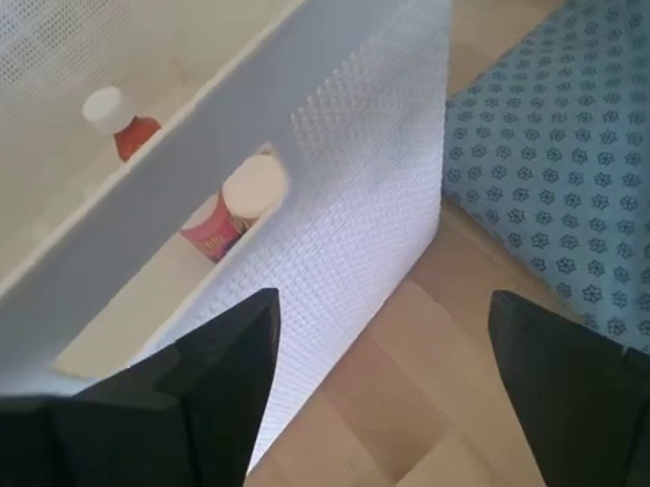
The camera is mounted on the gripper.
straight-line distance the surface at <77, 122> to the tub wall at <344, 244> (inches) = 13.6
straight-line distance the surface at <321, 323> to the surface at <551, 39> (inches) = 11.0
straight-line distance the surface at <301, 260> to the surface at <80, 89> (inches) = 13.7
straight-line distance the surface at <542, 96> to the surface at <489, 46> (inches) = 4.4
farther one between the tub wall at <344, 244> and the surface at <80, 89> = surface at <80, 89>
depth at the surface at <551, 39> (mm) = 324
